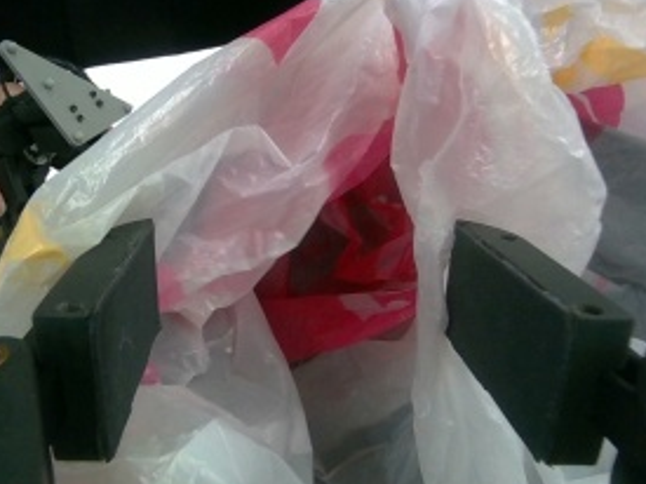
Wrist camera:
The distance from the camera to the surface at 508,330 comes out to 9 cm.
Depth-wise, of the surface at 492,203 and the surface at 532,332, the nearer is the surface at 532,332.
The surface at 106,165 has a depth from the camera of 9 cm.
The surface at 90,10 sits 108 cm from the camera.
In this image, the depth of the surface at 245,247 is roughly 12 cm.
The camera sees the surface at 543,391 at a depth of 8 cm.
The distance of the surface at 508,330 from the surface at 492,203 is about 3 cm.
